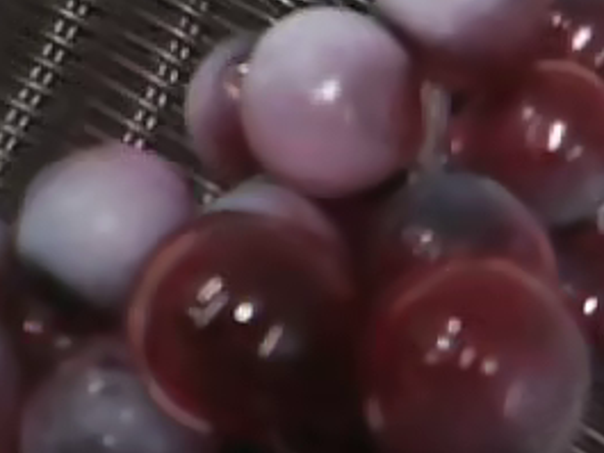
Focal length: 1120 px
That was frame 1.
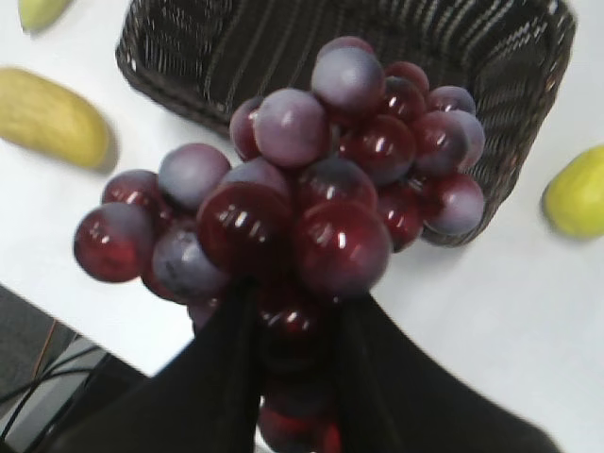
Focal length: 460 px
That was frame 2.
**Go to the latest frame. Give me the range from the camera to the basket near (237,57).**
Relative to the camera, the basket near (237,57) sits at a depth of 45.1 cm.

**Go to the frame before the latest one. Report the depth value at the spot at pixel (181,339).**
The spot at pixel (181,339) lies at roughly 10.4 cm from the camera.

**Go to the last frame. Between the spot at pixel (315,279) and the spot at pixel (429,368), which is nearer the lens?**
Of the spot at pixel (429,368) and the spot at pixel (315,279), the camera is closer to the spot at pixel (429,368).

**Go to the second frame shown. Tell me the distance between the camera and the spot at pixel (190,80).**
The estimated depth of the spot at pixel (190,80) from the camera is 44.1 cm.

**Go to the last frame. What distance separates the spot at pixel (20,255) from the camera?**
Looking through the camera, the spot at pixel (20,255) is about 44.7 cm away.

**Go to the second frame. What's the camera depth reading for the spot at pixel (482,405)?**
Along the camera's viewing axis, the spot at pixel (482,405) is 6.4 cm out.

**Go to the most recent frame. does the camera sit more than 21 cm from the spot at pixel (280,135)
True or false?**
false

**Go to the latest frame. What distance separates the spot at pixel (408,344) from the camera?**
The distance between the lens and the spot at pixel (408,344) is 8.2 cm.

